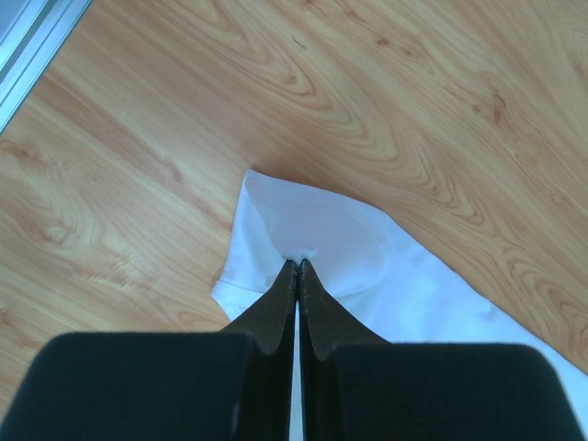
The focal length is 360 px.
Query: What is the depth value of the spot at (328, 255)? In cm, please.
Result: 30.4 centimetres from the camera.
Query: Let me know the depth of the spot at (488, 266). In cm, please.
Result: It's roughly 32.5 centimetres from the lens.
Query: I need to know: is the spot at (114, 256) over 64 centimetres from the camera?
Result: No
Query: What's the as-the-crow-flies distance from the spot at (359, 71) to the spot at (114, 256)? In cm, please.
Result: 24.1 centimetres or so.
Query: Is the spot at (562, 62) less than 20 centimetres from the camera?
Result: No
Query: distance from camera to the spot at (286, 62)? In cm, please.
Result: About 27.0 centimetres.
